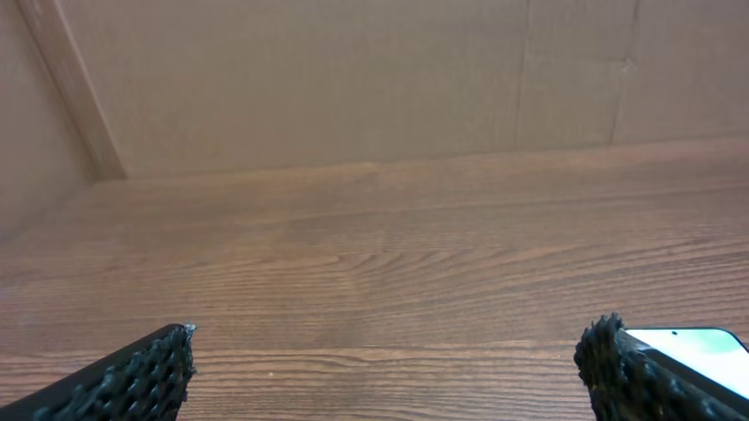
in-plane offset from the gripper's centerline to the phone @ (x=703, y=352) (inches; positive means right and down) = [8.9, 5.0]
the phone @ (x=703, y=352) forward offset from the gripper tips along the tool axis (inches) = 4.7
